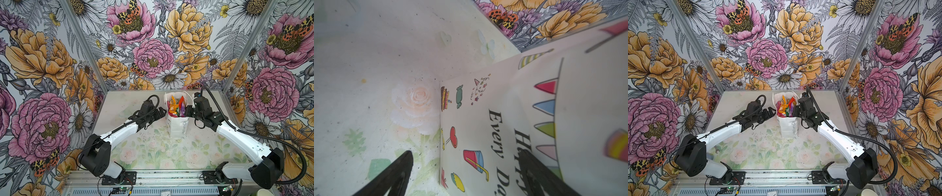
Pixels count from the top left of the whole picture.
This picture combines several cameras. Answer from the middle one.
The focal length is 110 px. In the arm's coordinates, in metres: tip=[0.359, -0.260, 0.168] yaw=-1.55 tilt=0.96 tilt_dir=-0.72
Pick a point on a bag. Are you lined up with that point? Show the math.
Bag: at (484, 118)
Where the gripper would land if it went straight down: (408, 136)
Gap right in the image ≈ 0.041 m
Gap up in the image ≈ 0.029 m
Image right, in the arm's axes = (cos(yaw), sin(yaw)) = (cos(-1.55), sin(-1.55)) = (0.021, -1.000)
Image up, in the arm's axes = (-sin(yaw), cos(yaw)) = (1.000, 0.021)
Move = gap right × image right + gap up × image up = 0.041 × (0.021, -1.000) + 0.029 × (1.000, 0.021) = (0.030, -0.040) m
Target = tip + move = (0.359, -0.260) + (0.030, -0.040) = (0.389, -0.300) m
Distance to move = √(0.030² + (-0.040)²) = 0.050 m
Lined up (within 0.02 m)? 0.050 ≥ 0.02, so no
